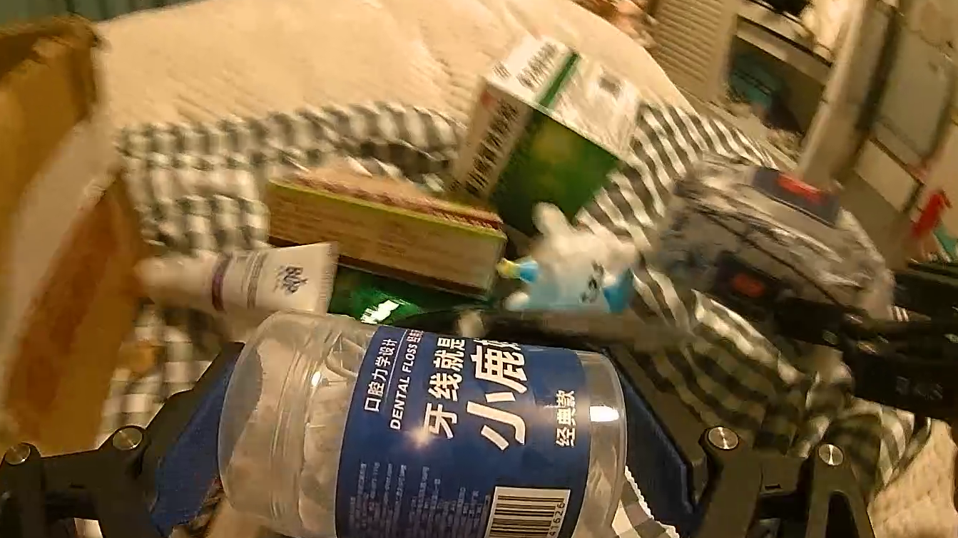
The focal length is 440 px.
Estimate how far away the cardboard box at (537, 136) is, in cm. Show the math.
True size ≈ 7.3 cm
Edge pixels: (477, 101), (606, 176)
Apparent size = √((606 − 477)² + (176 − 101)²) = 149 px
Distance from the camera = focal length × true size / apparent size = 440 × 7.3 / 149 = 21.6 cm
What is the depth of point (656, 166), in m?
0.285
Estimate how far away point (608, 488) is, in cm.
7.3
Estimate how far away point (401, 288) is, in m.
0.194
